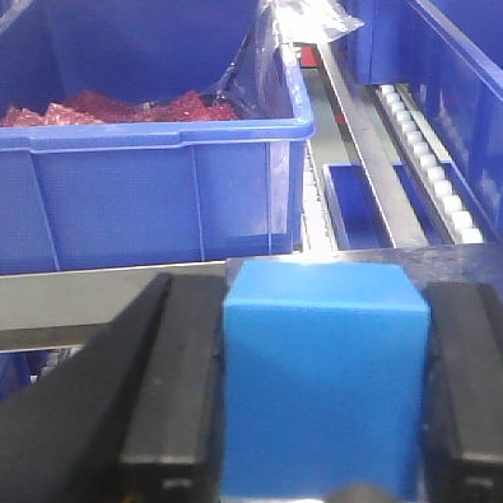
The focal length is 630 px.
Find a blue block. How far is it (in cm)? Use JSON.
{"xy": [324, 408], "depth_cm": 10.8}
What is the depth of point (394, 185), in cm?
72.9
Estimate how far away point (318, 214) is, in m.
0.694
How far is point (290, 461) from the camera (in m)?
0.111
